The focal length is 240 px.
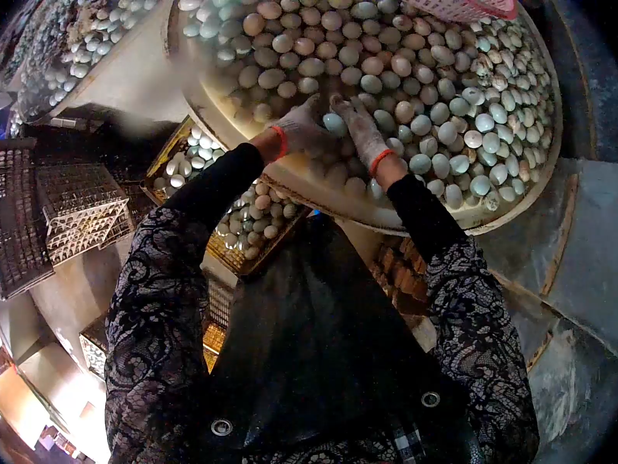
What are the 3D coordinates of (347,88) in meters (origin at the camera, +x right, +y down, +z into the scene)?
(0.076, -0.276, 0.393)

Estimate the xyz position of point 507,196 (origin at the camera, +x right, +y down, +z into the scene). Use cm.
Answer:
(44.8, -8.2, 38.8)

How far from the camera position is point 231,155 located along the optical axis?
0.273 metres

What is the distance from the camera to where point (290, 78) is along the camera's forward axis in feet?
1.260

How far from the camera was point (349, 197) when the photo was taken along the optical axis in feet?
1.352

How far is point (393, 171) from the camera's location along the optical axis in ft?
1.178

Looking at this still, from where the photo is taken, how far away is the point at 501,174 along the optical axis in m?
0.380

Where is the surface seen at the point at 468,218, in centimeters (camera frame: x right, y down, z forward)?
(32.9, -2.9, 40.7)

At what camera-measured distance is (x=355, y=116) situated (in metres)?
0.359

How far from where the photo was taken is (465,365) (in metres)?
0.149

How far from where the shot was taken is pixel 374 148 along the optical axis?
35.5 cm

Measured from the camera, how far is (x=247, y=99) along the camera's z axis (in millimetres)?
384

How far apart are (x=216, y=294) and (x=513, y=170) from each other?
1.486 m
